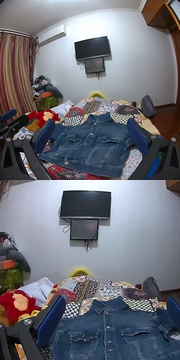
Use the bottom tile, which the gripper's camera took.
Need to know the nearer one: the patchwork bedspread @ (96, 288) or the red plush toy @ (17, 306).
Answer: red plush toy
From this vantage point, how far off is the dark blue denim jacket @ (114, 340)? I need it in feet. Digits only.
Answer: 1.4
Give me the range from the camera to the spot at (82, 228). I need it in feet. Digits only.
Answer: 5.4
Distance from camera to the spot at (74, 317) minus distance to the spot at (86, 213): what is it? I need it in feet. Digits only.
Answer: -3.2
